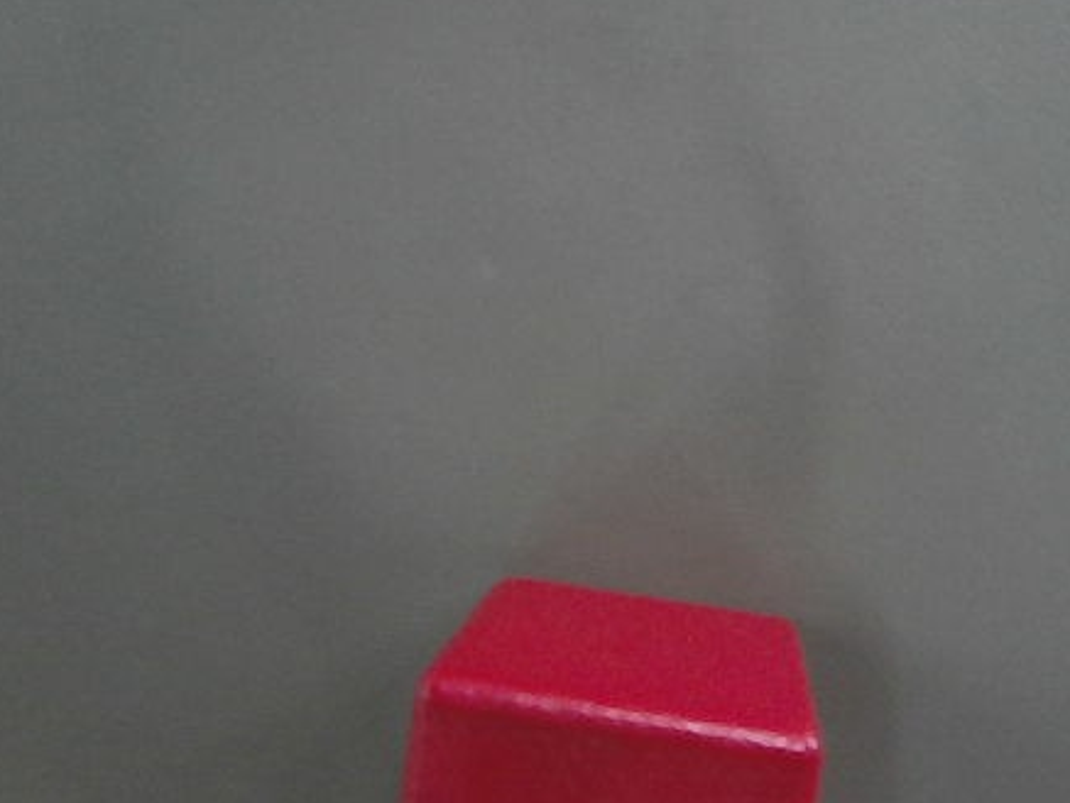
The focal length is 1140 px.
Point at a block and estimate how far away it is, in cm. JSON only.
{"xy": [608, 738], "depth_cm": 13.8}
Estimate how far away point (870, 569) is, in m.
0.187
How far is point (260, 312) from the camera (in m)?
0.189
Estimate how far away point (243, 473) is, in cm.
18.9
